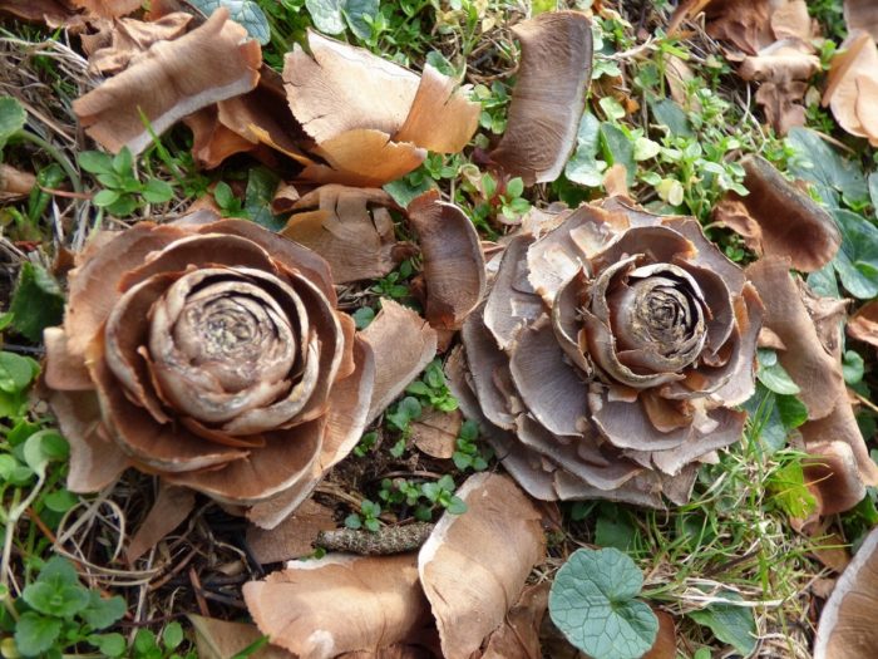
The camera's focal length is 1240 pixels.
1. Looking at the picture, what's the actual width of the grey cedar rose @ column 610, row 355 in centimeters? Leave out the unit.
6.1
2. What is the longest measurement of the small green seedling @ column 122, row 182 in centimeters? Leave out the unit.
1.8
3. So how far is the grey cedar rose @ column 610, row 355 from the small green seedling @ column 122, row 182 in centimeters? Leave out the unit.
9.8
